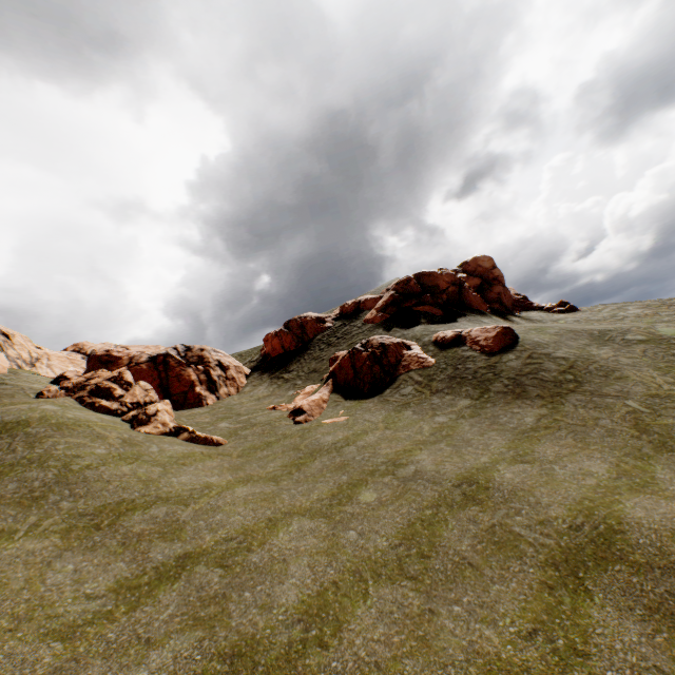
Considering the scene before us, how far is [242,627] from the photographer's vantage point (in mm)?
6707

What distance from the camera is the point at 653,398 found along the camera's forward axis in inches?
534

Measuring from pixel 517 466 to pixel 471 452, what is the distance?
170 centimetres

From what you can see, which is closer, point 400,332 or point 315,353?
point 400,332

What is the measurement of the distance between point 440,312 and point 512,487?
20075 millimetres

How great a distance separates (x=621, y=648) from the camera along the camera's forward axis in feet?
18.3

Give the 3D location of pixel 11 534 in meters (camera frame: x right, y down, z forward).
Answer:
(-8.70, 5.25, 9.00)

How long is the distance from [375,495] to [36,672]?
821 cm

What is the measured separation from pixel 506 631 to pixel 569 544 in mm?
2630

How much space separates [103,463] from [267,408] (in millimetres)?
11095

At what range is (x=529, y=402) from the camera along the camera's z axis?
15.4m

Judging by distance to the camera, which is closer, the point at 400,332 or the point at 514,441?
the point at 514,441

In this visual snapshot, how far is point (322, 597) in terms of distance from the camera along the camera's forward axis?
7.27 m

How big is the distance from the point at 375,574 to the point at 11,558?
29.2 ft

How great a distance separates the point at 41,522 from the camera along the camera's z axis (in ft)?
31.2

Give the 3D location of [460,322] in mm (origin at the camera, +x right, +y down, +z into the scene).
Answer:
(9824, -1223, 26984)

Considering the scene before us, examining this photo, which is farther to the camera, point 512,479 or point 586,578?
point 512,479

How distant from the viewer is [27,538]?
8.91 meters

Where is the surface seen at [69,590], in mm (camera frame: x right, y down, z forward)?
(-6033, 5678, 7586)

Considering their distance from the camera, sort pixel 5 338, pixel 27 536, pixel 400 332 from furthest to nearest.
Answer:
pixel 5 338
pixel 400 332
pixel 27 536

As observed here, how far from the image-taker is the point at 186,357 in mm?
29031

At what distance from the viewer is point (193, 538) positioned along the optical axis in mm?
9297

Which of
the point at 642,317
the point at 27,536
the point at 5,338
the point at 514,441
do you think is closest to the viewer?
the point at 27,536
